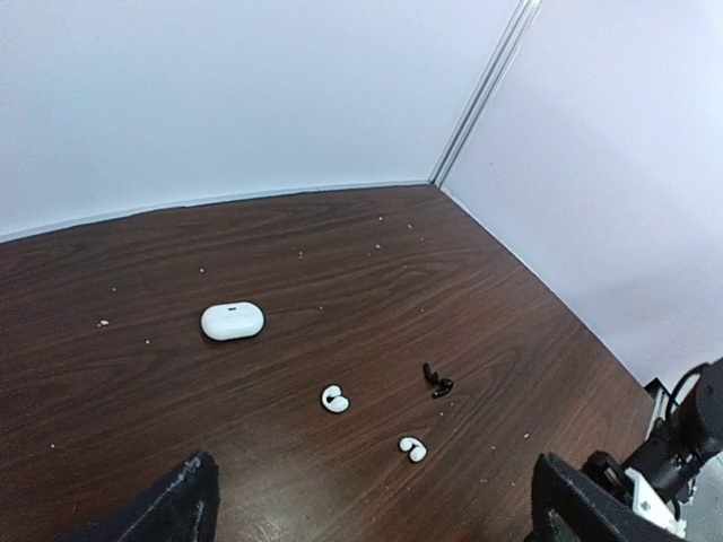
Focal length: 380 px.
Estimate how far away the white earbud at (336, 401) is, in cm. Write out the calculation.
True size ≈ 3.0 cm
Edges: (324, 390), (345, 410)
Size in the image = sqrt((345 - 324)^2 + (410 - 390)^2) = 29 px
Distance from the camera = focal length * true size / size in the image = 380 * 3.0 / 29 = 39.3 cm
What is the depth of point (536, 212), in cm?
77.4
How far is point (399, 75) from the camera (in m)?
0.621
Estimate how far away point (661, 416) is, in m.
0.562
